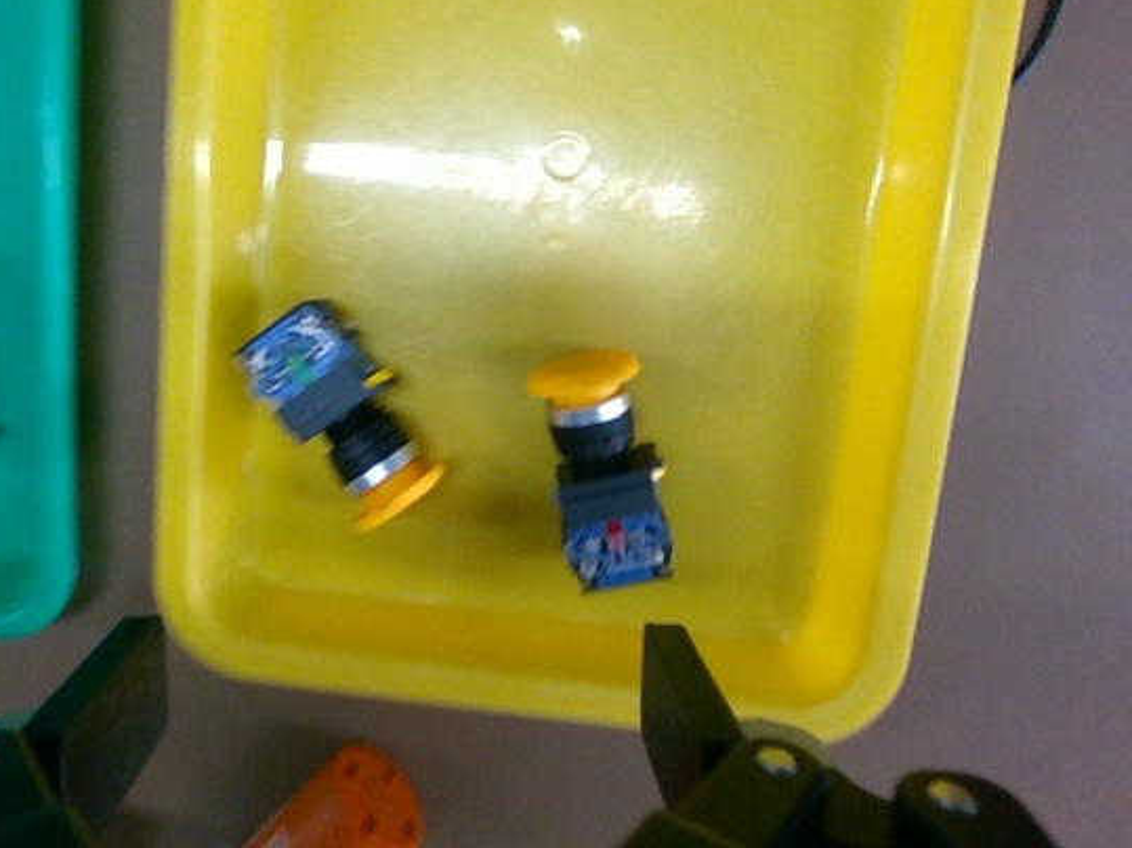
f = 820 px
The yellow-orange cap at column 582, row 376 stays where it is. Does the yellow tray at column 769, row 28 need to move up or down in the image to get there?
Down.

Which way must the yellow-orange cap at column 582, row 376 move to reach the yellow tray at column 769, row 28, left or right?
Right.

